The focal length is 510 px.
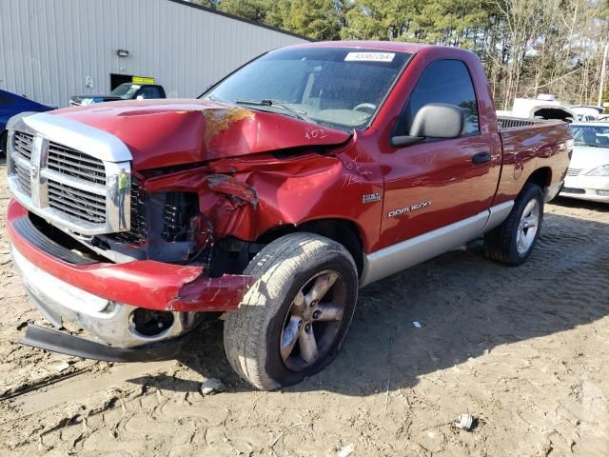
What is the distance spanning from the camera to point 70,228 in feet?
7.94

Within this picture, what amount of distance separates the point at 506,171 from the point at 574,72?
40.1 metres

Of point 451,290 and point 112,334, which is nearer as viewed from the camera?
point 112,334

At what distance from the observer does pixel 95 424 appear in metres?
2.52

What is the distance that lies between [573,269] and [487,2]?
40.9 m

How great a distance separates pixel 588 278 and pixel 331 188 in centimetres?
368

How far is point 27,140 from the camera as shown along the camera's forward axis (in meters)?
2.75

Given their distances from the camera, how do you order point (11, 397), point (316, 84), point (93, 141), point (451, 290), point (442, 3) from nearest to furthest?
point (93, 141) → point (11, 397) → point (316, 84) → point (451, 290) → point (442, 3)

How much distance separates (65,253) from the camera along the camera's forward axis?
8.39 feet

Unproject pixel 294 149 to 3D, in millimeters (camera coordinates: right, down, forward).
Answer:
(-53, -417, 2727)

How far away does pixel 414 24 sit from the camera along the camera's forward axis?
40.7 metres

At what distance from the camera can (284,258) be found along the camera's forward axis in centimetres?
258

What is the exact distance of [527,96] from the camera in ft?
128

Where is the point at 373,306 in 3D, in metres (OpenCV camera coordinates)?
(0.55, 0.61, 4.06)

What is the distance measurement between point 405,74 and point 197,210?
169 cm

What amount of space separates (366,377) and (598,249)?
4536mm

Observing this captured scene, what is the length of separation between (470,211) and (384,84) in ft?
4.53

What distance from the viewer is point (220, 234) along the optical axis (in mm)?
2590

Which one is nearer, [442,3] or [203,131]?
[203,131]

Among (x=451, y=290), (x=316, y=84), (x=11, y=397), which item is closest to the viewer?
(x=11, y=397)

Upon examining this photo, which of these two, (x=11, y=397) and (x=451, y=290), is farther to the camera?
(x=451, y=290)

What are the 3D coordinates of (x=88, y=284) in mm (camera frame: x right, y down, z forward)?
(-968, 249, 2297)

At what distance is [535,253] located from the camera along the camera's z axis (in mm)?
5883
